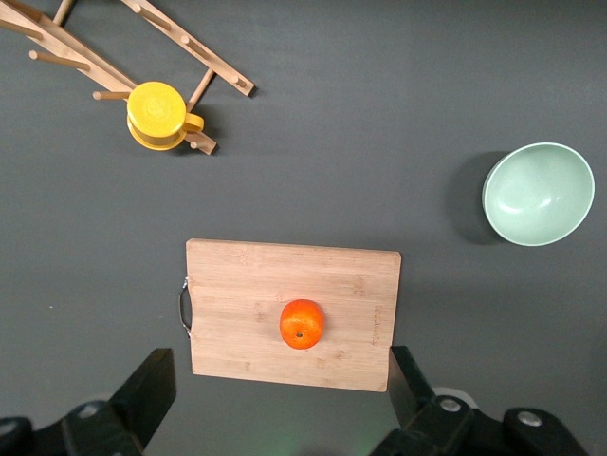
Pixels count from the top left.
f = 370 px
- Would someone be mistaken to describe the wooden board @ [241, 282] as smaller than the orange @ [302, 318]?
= yes
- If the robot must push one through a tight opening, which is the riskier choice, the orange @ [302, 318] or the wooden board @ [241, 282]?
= the wooden board
